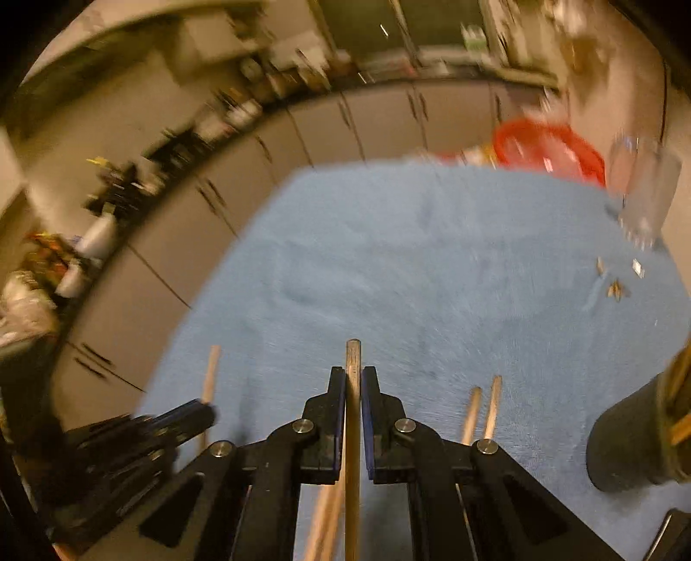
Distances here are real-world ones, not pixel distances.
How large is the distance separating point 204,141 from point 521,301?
1.485m

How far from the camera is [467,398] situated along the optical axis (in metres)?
0.175

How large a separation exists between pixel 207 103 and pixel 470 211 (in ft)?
5.989

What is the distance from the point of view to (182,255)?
0.855 meters

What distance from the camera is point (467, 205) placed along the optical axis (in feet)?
0.987

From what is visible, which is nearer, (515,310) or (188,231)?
(515,310)

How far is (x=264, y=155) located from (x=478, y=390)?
1372mm

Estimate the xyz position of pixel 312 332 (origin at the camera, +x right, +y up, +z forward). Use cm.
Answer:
(-3.5, -2.6, 24.9)

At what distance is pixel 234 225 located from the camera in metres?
1.075

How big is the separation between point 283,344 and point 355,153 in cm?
143.2

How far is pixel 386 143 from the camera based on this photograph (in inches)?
48.64

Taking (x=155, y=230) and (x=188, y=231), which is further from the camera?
(x=188, y=231)

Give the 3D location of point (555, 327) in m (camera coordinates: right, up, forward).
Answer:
(0.181, -0.020, 0.182)

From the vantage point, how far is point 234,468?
0.061 metres

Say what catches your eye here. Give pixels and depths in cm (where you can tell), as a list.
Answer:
- black holder (625,448)
- counter (432,258): 26.3 cm

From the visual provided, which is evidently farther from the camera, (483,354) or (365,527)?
(483,354)

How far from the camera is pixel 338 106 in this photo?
3.654ft

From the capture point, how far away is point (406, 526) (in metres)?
0.131
